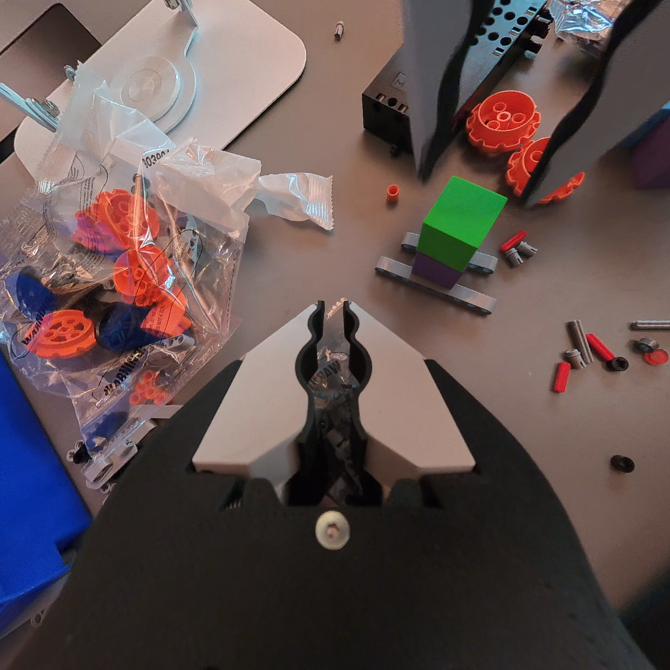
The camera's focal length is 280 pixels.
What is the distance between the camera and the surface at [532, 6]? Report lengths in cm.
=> 16.4 cm.
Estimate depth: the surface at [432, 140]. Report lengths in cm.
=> 9.8 cm.
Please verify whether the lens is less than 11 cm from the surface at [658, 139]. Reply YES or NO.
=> NO.
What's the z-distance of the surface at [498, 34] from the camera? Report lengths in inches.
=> 6.5 in.
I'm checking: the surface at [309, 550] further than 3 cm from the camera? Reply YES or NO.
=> YES.
